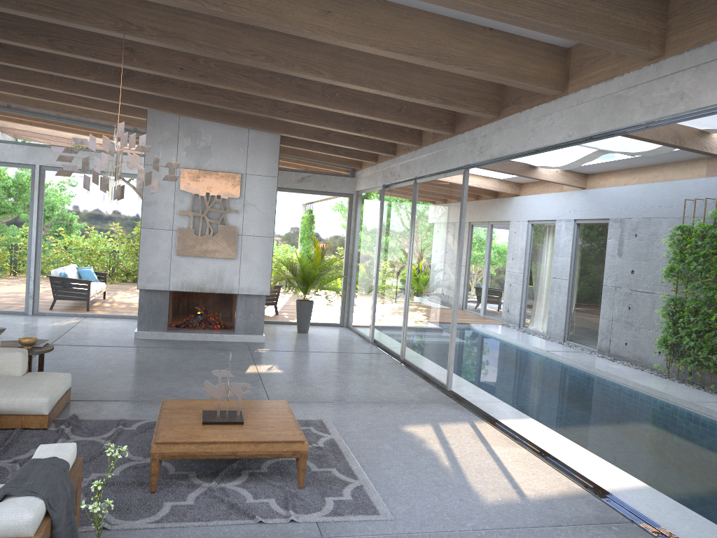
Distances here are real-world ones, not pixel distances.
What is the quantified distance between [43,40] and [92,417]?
3.85 metres

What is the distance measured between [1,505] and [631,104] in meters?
4.48

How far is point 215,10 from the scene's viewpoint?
4.53 m

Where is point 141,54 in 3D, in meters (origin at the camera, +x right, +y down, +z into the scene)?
(-2.31, -2.28, 6.61)

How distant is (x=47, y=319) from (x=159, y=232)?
2.97 metres

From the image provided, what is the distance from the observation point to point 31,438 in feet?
16.2

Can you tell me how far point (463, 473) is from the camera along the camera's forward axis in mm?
4905

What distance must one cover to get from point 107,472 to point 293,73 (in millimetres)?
3814

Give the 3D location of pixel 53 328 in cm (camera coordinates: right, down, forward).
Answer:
(-487, 96, 992)

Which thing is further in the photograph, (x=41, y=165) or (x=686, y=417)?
(x=41, y=165)

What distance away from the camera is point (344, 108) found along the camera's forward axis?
23.5 feet

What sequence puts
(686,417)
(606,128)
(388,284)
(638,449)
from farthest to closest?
(388,284)
(686,417)
(638,449)
(606,128)

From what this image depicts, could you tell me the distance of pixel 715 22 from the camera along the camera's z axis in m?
3.71

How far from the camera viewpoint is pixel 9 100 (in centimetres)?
1037

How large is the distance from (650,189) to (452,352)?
16.9ft

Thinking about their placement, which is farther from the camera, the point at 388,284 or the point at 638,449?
the point at 388,284

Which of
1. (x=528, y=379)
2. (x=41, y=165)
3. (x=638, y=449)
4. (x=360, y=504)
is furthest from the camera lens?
(x=41, y=165)

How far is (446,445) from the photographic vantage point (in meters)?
5.57

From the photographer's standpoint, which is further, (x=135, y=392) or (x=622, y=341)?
(x=622, y=341)

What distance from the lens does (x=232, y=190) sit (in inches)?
385

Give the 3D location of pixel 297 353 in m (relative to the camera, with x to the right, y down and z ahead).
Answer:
(-0.91, 1.27, 9.38)

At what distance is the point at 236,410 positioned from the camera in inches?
191

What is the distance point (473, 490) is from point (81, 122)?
32.0 ft
